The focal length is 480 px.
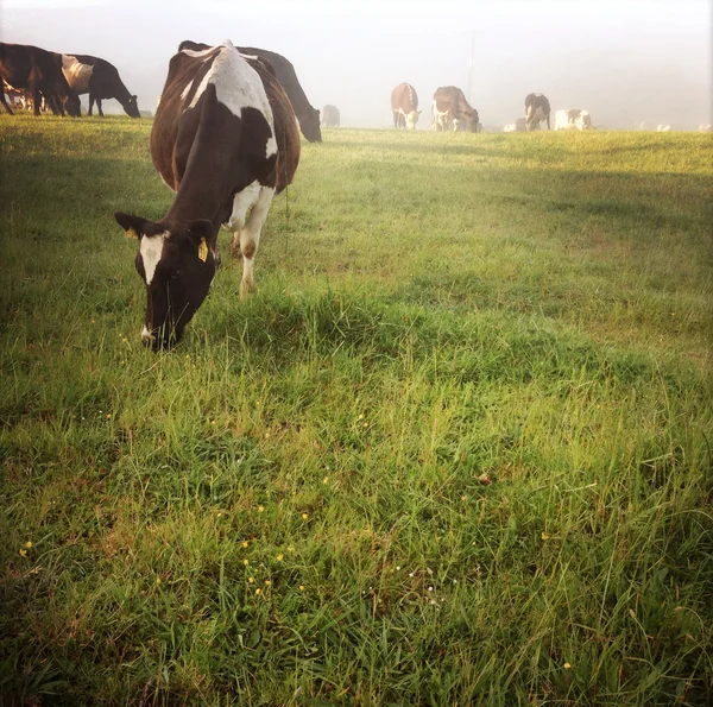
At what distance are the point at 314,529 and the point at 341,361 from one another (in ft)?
4.48

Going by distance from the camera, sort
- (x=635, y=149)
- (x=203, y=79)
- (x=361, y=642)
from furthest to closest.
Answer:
(x=635, y=149) > (x=203, y=79) > (x=361, y=642)

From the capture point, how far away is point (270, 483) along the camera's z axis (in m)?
2.12

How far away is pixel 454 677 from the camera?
4.49 ft

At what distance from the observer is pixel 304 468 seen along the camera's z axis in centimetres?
223

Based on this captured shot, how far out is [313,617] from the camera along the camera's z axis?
1554 millimetres

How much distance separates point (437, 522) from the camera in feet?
6.42

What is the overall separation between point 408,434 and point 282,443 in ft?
2.08

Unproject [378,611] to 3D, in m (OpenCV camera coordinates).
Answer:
(0.07, 0.86, 1.62)

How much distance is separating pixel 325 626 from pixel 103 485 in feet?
3.88

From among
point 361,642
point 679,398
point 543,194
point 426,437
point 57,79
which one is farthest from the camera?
point 543,194

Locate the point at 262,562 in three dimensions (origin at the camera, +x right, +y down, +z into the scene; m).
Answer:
(-0.34, 0.74, 1.71)

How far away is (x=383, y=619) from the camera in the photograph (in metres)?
1.55

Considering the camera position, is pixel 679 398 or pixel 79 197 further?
pixel 79 197

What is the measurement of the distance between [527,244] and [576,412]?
14.0ft

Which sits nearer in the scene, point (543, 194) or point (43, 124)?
point (43, 124)

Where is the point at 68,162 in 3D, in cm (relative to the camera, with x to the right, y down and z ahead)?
(-321, -213, 538)

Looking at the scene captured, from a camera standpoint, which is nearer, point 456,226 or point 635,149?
point 456,226

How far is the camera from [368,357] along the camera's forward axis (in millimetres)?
3236

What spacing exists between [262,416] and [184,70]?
172 inches

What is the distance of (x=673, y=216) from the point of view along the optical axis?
7387 millimetres

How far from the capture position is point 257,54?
6.49 meters

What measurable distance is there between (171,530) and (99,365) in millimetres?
1428
